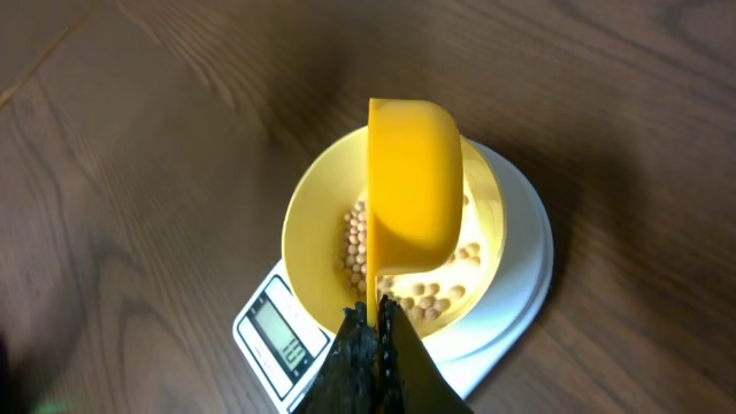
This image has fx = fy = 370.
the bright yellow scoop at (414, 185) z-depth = 10.2 cm.
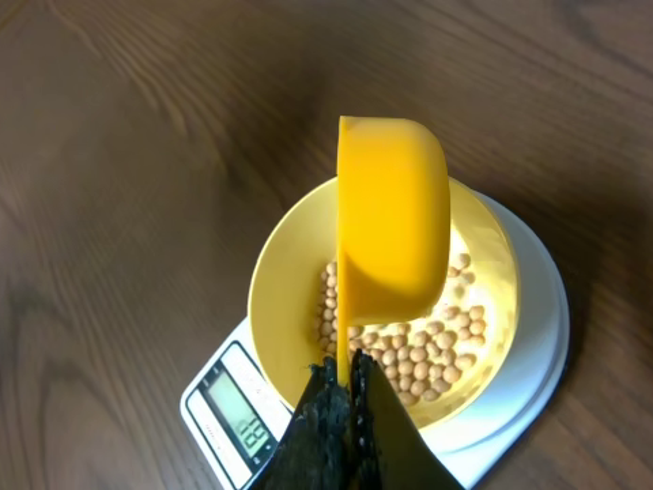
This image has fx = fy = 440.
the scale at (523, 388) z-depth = 19.2 cm.
